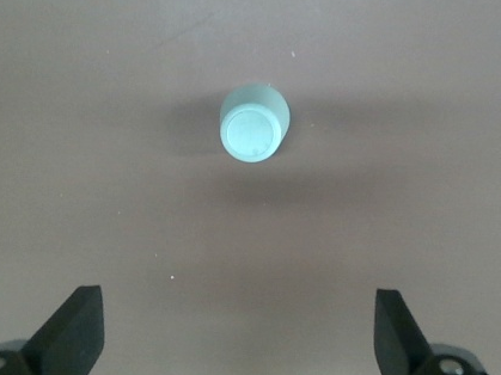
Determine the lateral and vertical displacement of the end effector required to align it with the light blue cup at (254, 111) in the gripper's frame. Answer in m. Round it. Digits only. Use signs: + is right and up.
[-0.01, 0.05]

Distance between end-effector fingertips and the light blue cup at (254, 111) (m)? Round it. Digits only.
0.27

